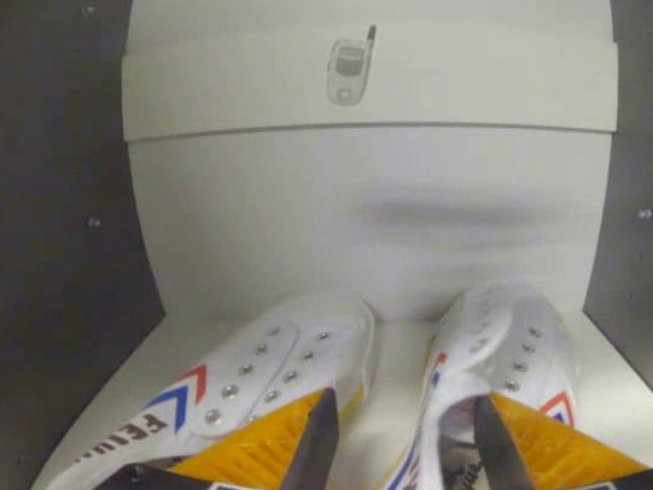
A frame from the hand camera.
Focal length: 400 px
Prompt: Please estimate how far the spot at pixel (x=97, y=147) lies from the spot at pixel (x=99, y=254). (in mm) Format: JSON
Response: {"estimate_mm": 78}

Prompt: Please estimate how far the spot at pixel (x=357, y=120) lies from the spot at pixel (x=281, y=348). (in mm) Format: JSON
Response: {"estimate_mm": 154}

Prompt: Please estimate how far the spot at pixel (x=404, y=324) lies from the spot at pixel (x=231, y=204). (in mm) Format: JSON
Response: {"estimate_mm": 153}

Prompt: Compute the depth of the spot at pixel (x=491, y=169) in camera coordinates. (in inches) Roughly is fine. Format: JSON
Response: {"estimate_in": 9}

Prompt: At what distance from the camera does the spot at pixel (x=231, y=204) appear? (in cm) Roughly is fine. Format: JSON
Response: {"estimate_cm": 26}

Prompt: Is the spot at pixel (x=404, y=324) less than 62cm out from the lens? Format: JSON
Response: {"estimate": true}

